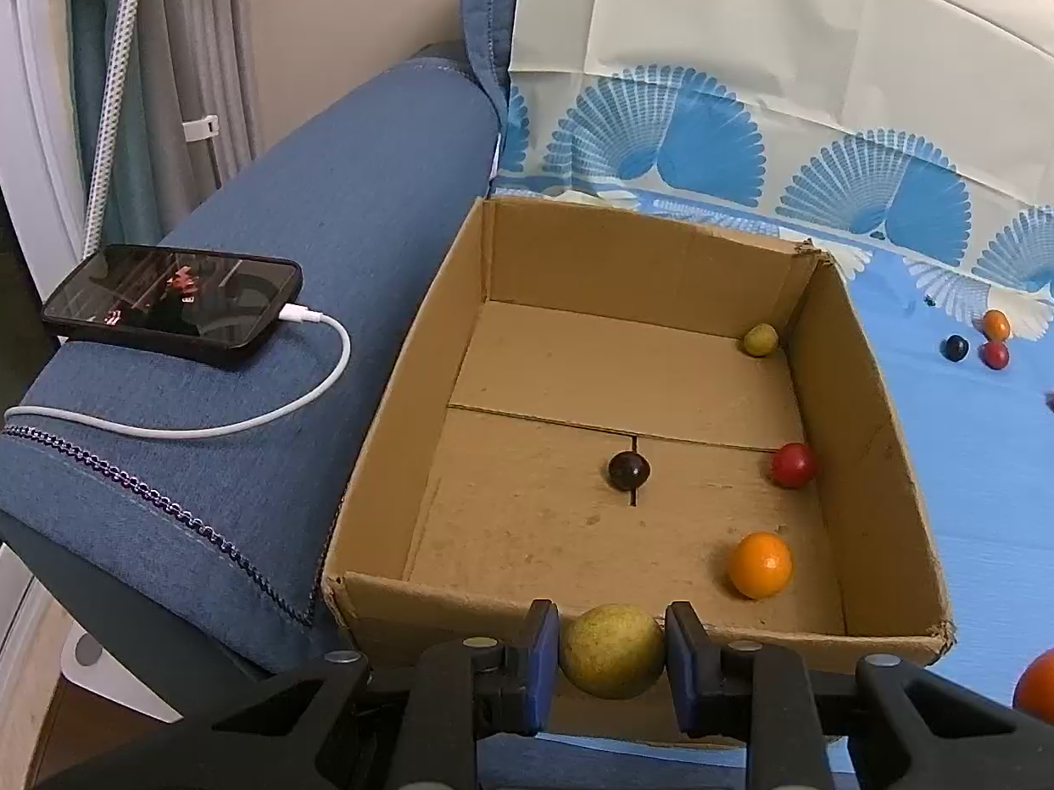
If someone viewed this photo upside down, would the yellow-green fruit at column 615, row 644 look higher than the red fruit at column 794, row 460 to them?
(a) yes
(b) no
(a) yes
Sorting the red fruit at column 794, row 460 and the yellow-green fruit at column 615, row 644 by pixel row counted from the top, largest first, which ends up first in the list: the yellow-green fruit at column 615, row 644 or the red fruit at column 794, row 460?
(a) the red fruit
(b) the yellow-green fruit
(b) the yellow-green fruit
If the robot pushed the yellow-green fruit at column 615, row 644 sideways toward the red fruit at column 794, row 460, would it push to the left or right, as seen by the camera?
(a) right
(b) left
(a) right
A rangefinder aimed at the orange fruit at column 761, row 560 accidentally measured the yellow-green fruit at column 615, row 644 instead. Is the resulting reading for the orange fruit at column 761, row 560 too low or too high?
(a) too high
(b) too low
(b) too low
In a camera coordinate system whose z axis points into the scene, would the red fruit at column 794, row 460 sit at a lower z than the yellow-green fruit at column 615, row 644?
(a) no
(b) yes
(a) no
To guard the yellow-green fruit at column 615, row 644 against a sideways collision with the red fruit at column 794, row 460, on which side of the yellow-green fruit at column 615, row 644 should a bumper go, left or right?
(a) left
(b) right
(b) right
